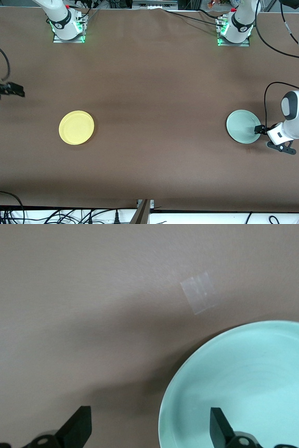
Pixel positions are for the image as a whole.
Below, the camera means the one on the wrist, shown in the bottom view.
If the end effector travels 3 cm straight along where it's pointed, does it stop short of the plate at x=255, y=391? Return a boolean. false
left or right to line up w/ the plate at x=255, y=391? right
